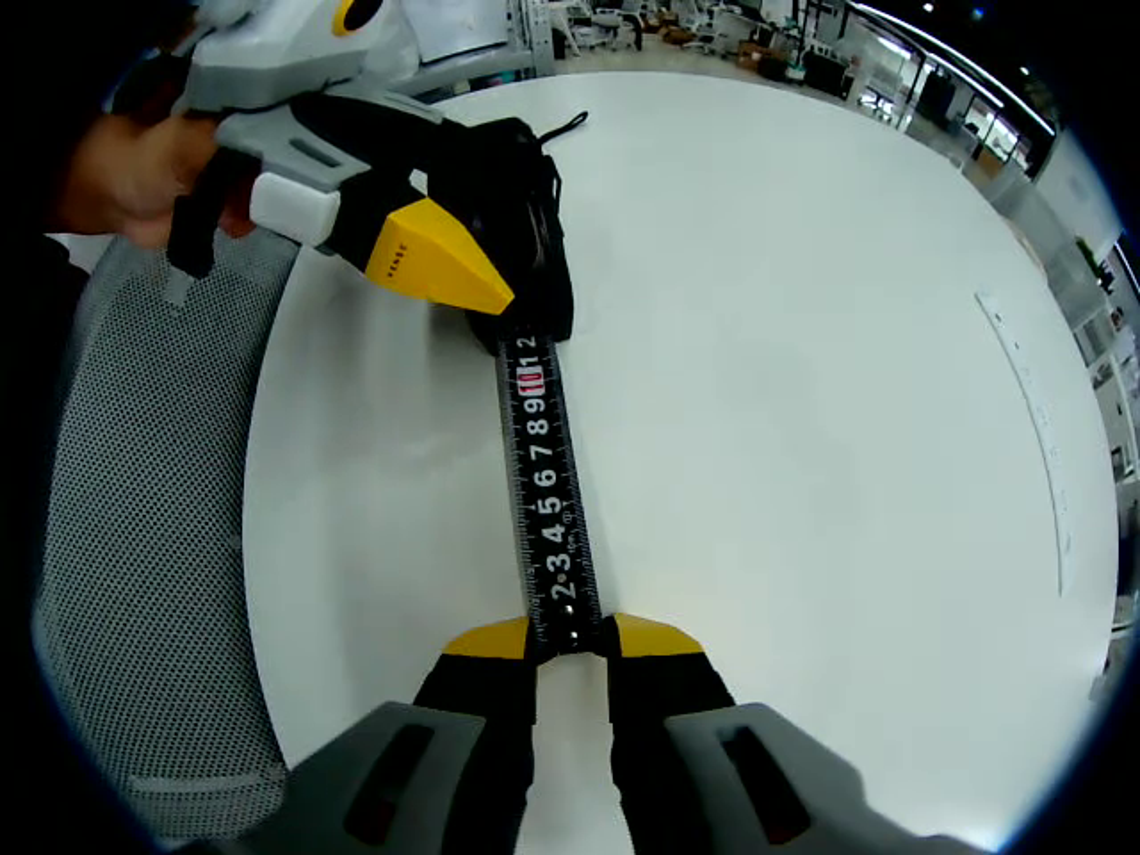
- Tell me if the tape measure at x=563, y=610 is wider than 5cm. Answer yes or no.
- no
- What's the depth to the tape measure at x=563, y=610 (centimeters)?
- about 11cm
